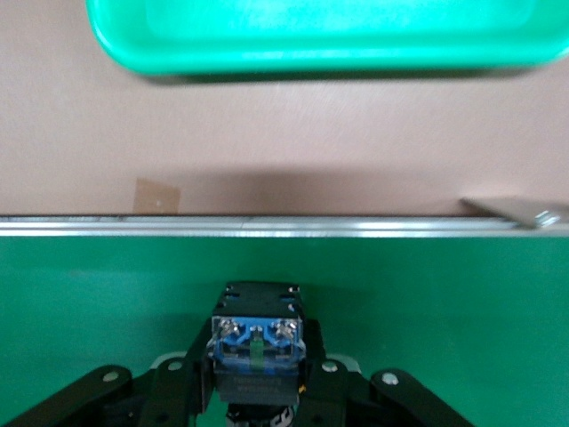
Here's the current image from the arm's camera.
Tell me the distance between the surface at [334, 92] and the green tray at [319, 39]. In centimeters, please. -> 2.9 centimeters
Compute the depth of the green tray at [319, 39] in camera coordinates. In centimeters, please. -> 18.4 centimeters
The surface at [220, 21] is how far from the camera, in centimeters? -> 19.3 centimeters
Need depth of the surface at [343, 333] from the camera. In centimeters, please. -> 15.6 centimeters
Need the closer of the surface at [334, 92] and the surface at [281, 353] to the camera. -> The surface at [281, 353]
